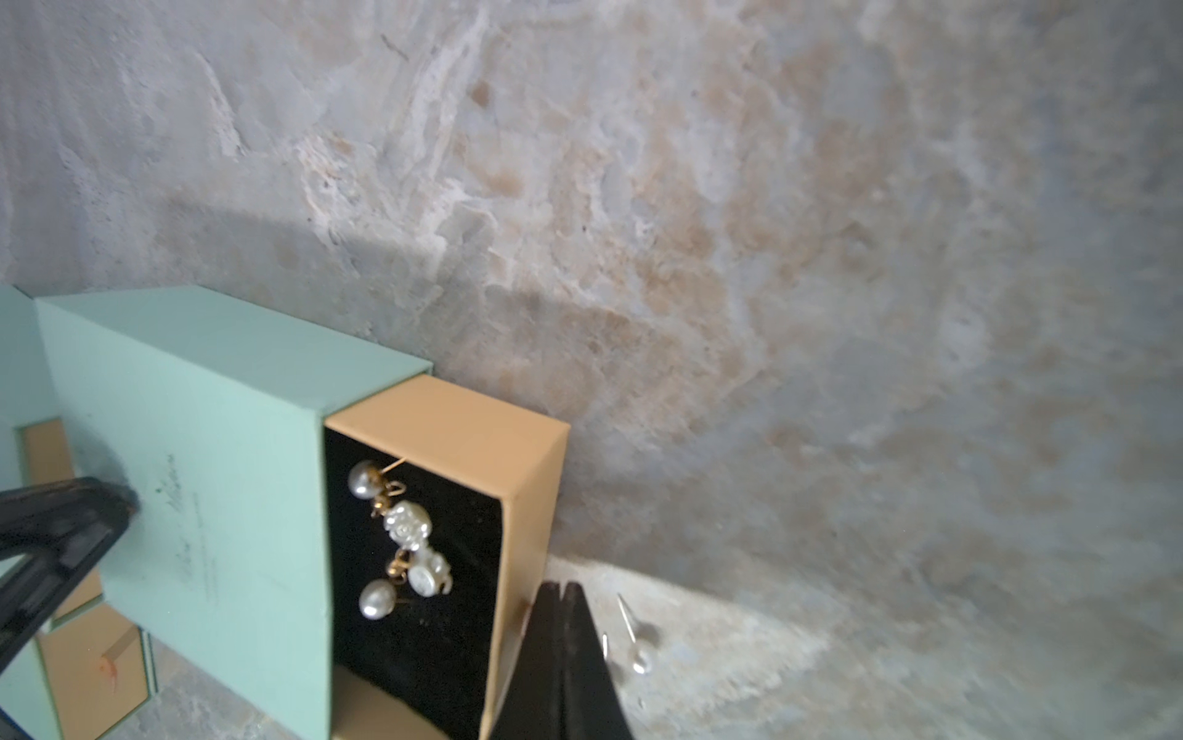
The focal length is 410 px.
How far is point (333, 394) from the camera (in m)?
0.088
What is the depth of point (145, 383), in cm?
9.7
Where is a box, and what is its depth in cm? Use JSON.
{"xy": [228, 407], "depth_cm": 8.9}
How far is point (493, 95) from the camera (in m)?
0.088
